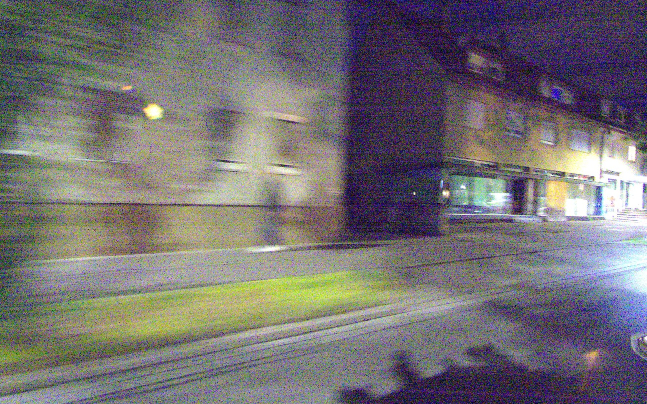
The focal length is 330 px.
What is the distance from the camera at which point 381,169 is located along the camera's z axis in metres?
20.0

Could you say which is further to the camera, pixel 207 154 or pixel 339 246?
pixel 339 246

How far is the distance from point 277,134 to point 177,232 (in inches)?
135

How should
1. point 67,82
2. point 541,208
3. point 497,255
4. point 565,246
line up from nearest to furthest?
point 67,82
point 497,255
point 565,246
point 541,208

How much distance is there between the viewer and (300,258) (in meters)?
7.04

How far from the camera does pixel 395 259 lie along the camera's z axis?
7.29 m

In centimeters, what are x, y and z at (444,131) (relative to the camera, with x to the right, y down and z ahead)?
(608, -358, 1699)

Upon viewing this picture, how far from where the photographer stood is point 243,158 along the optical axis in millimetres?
8312

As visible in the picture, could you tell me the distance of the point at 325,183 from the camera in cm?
954

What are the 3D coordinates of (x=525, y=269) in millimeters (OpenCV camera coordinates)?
(4205, 1320, 7008)

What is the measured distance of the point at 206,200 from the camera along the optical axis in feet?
25.9

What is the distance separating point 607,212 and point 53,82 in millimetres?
33221

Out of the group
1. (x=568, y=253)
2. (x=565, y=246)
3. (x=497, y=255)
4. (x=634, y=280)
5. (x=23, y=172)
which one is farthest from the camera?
(x=565, y=246)

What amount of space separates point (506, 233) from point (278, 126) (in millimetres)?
9394

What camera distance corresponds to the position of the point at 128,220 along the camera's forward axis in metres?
7.03

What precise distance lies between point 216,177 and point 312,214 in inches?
108

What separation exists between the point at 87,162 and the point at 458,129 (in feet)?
53.5

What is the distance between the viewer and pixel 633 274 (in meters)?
6.89

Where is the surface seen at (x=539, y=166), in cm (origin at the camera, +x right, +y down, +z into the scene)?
(1424, -244, 2211)

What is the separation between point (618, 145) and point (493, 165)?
1708 centimetres

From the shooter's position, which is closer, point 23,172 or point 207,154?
point 23,172

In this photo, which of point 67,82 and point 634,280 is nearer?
point 67,82

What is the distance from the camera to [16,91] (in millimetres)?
3148
